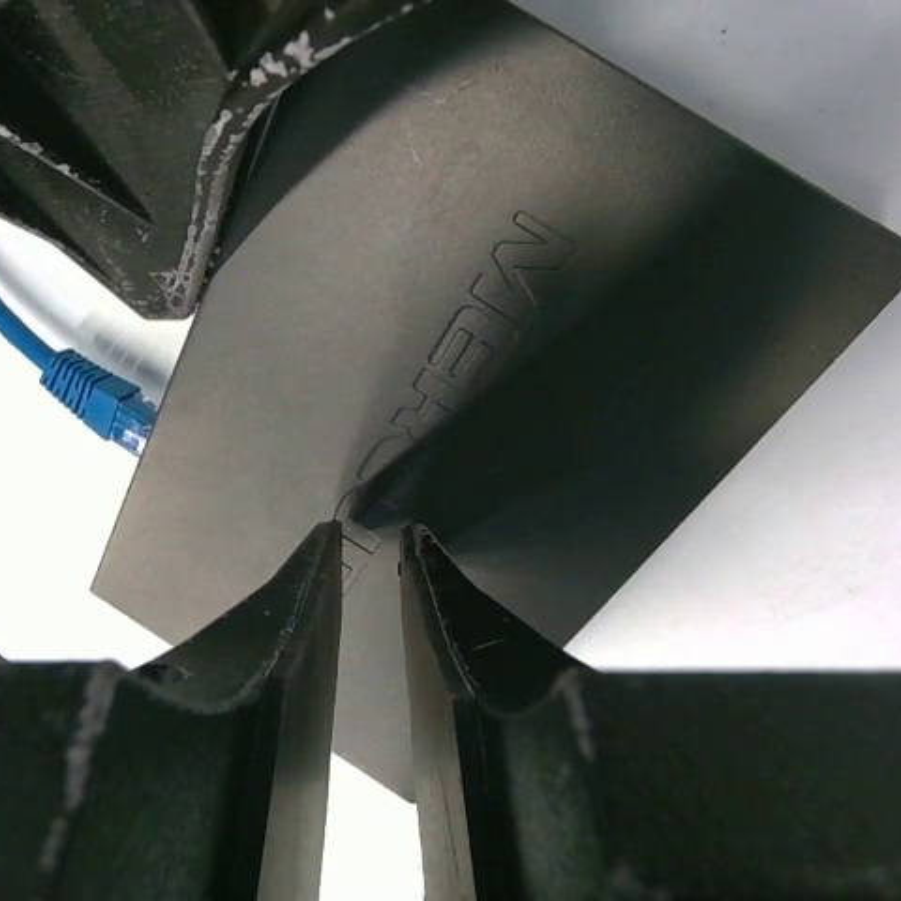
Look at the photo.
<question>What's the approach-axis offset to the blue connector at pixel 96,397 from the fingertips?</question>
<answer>approximately 45 mm</answer>
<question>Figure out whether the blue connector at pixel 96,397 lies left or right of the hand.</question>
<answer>left</answer>
